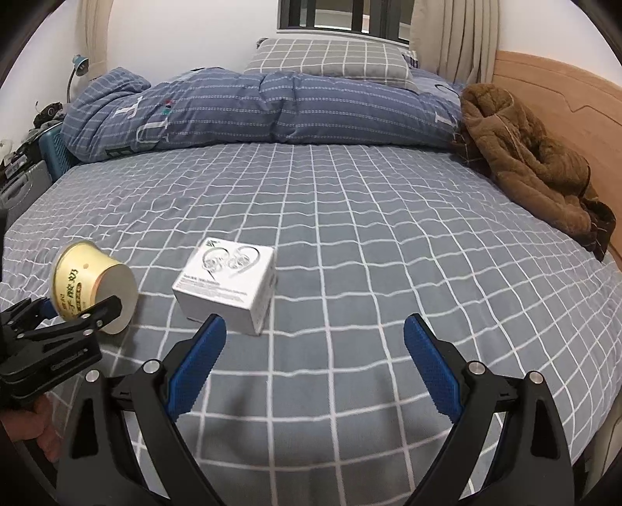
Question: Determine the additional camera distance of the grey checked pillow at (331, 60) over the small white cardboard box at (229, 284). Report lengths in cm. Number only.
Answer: 46.0

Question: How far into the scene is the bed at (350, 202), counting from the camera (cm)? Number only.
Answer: 36.7

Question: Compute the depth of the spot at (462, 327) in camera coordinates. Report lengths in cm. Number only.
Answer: 19.6

